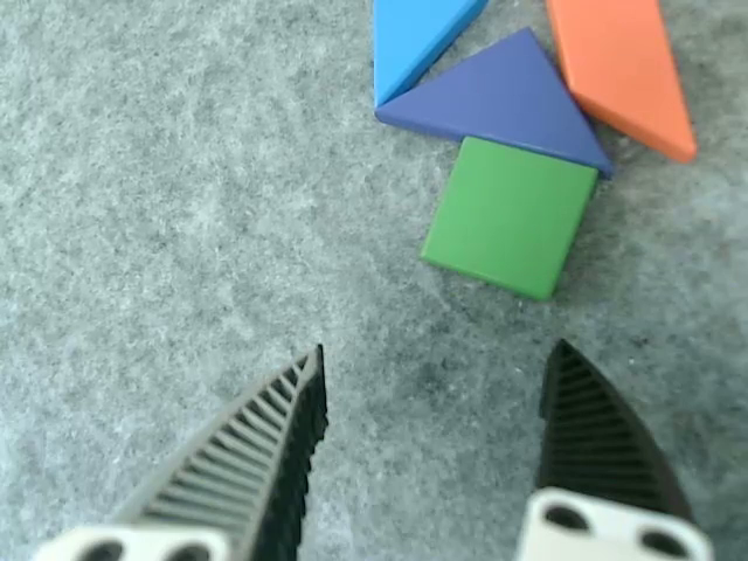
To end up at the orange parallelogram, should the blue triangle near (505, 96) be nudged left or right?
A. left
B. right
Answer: B
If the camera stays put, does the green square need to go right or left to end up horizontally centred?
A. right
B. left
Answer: B
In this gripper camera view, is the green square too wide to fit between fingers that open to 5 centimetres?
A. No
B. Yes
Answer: A
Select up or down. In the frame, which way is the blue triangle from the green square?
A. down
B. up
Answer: B
